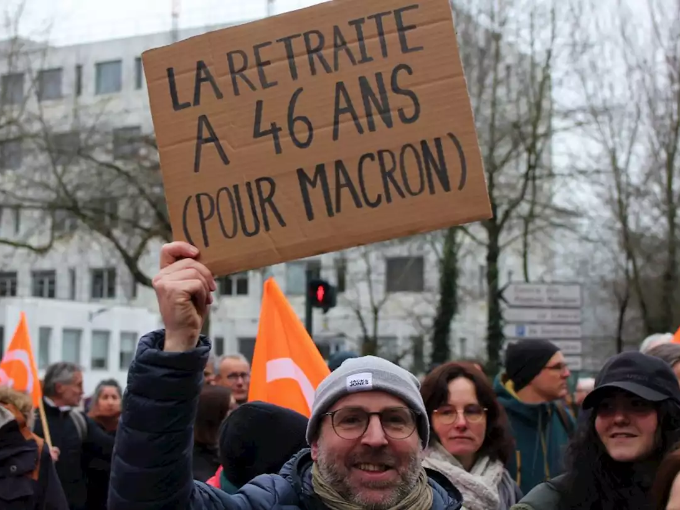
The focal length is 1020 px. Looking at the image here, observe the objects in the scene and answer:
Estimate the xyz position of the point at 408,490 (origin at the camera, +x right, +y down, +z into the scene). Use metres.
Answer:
(0.18, 0.63, 2.72)

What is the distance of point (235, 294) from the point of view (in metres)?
51.6

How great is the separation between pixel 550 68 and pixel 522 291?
8493mm

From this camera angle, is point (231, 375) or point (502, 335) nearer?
point (231, 375)

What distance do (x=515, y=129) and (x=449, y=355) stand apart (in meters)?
6.77

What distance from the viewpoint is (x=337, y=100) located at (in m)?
2.83

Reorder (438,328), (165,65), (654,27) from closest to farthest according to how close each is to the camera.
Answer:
(165,65) < (654,27) < (438,328)

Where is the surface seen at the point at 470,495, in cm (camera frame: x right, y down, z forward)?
(55, 101, 429)

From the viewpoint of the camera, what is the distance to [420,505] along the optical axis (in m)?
2.73

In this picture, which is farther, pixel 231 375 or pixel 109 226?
pixel 109 226

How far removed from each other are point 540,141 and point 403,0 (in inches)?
822

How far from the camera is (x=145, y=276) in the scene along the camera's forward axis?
21.4m

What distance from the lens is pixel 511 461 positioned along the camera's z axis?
18.5 feet

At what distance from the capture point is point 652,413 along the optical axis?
3471 mm

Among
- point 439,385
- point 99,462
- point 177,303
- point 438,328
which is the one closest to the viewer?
point 177,303

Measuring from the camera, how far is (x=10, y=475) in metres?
4.27

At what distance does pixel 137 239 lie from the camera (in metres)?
29.3

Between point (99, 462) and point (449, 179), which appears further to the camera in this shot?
point (99, 462)

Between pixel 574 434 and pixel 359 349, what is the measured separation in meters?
34.6

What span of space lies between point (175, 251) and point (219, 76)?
55 cm

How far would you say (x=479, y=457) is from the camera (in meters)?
4.68

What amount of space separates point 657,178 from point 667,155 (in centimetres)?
70

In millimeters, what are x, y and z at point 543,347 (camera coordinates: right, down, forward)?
(1199, 547, 6029)
